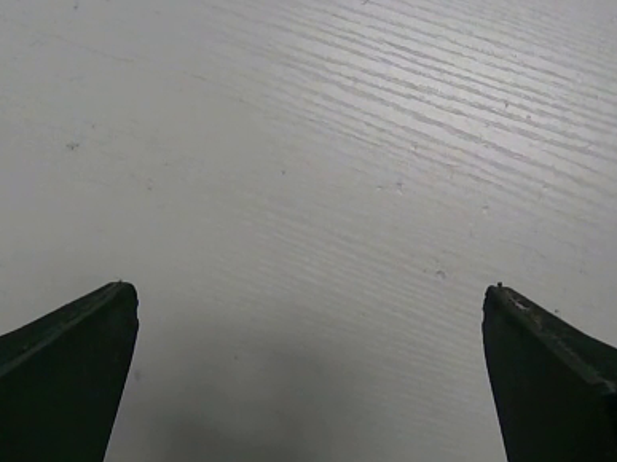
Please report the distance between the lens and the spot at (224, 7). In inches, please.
10.7

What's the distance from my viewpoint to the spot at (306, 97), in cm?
27.2

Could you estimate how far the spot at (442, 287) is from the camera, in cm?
27.2

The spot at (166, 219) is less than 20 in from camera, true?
yep

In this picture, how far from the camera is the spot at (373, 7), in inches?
10.6

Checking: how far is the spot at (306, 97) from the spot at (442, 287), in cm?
10.1

